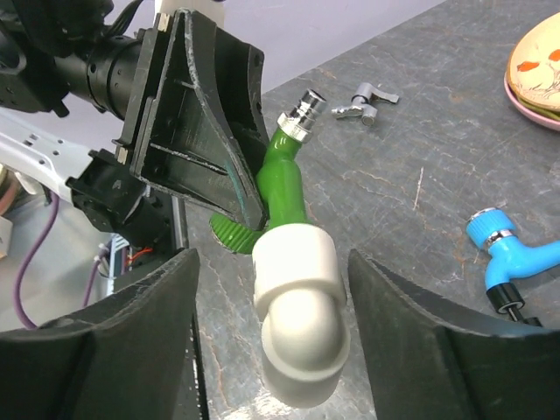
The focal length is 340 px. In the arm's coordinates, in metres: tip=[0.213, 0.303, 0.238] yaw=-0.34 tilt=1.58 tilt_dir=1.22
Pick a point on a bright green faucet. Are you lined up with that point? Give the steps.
Bright green faucet: pixel (278, 177)
Spot straight below the gripper: (274, 258)
Offset right in the picture ≈ 0.001 m
Offset up in the picture ≈ 0.057 m
Picture right, in the arm's axes = (cos(yaw), sin(yaw)) = (cos(-0.34), sin(-0.34)) = (0.943, -0.333)
Picture up, in the arm's axes = (-sin(yaw), cos(yaw)) = (0.333, 0.943)
Move = offset right × picture right + offset up × picture up = 0.001 × (0.943, -0.333) + 0.057 × (0.333, 0.943) = (0.020, 0.053) m
Target = tip + move = (0.213, 0.303) + (0.020, 0.053) = (0.233, 0.356) m
Distance to move = √(0.020² + 0.053²) = 0.057 m
Lined up (within 0.02 m)? 0.057 ≥ 0.02, so no
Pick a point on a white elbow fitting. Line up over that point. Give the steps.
White elbow fitting: pixel (300, 293)
Spot straight below the gripper: (274, 258)
Offset right in the picture ≈ 0.013 m
Offset up in the picture ≈ -0.023 m
Picture right, in the arm's axes = (cos(yaw), sin(yaw)) = (cos(-0.34), sin(-0.34)) = (0.943, -0.333)
Picture up, in the arm's axes = (-sin(yaw), cos(yaw)) = (0.333, 0.943)
Move = offset right × picture right + offset up × picture up = 0.013 × (0.943, -0.333) + (-0.023) × (0.333, 0.943) = (0.005, -0.026) m
Target = tip + move = (0.213, 0.303) + (0.005, -0.026) = (0.218, 0.277) m
Distance to move = √(0.005² + (-0.026)²) = 0.026 m
Lined up already (within 0.02 m)? 0.026 ≥ 0.02, so no
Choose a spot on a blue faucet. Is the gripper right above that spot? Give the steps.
Blue faucet: pixel (491, 227)
Spot straight below the gripper: (274, 258)
Offset right in the picture ≈ 0.151 m
Offset up in the picture ≈ 0.113 m
Picture right, in the arm's axes = (cos(yaw), sin(yaw)) = (cos(-0.34), sin(-0.34)) = (0.943, -0.333)
Picture up, in the arm's axes = (-sin(yaw), cos(yaw)) = (0.333, 0.943)
Move = offset right × picture right + offset up × picture up = 0.151 × (0.943, -0.333) + 0.113 × (0.333, 0.943) = (0.180, 0.056) m
Target = tip + move = (0.213, 0.303) + (0.180, 0.056) = (0.393, 0.359) m
Distance to move = √(0.180² + 0.056²) = 0.189 m
Lined up (within 0.02 m)? 0.189 ≥ 0.02, so no
